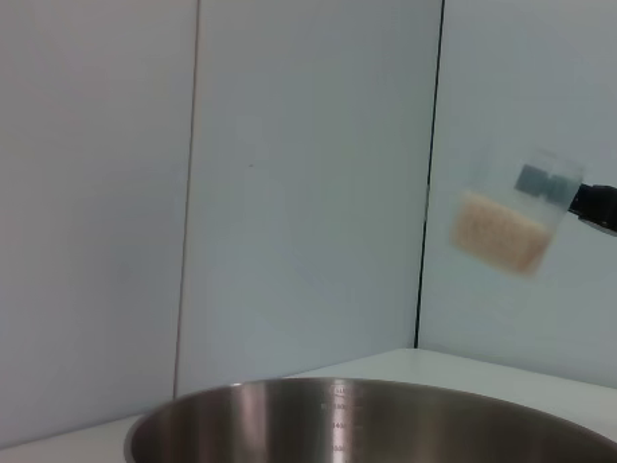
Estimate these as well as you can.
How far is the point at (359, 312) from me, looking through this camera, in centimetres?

91.1 cm

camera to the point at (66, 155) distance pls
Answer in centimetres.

58.8 cm

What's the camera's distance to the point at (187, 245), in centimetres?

69.1 cm

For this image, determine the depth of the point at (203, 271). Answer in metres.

0.708 m

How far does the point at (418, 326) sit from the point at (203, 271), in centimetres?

39.1 cm

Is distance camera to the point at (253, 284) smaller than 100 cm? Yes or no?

Yes

